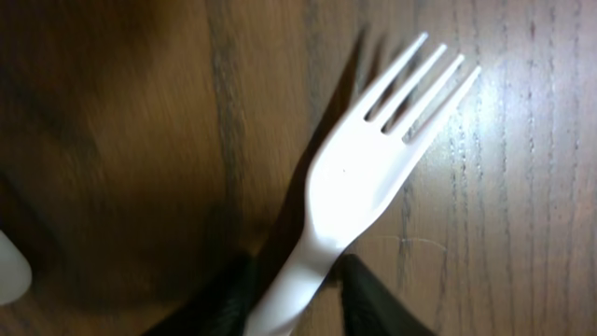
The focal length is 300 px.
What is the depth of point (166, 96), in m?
0.078
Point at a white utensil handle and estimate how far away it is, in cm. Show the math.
Pixel: (274, 315)
Edges: (275, 279), (309, 301)
Span in the image = sqrt((309 - 275)^2 + (301 - 279)^2) = 40 px
Actual span: about 1.3 cm
Distance = focal length * actual span / span in the image = 300 * 1.3 / 40 = 9.8 cm
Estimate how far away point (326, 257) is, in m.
0.092
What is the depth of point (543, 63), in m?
0.080
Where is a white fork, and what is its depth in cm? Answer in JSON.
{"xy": [364, 162], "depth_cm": 8.5}
